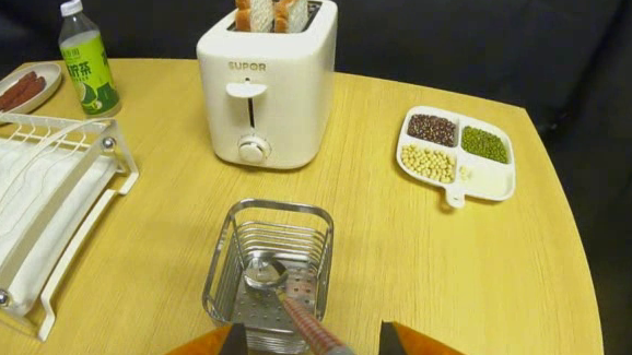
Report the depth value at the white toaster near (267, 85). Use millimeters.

Roughly 297mm.

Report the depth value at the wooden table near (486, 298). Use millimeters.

It's roughly 277mm from the lens.

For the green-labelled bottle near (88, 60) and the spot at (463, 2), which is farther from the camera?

The spot at (463, 2) is the farther one.

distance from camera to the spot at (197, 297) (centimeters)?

The camera is 26.9cm from the spot at (197, 297).

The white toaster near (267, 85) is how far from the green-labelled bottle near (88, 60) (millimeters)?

Best guess: 268mm.

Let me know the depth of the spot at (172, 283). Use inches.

The camera is 10.9in from the spot at (172, 283).

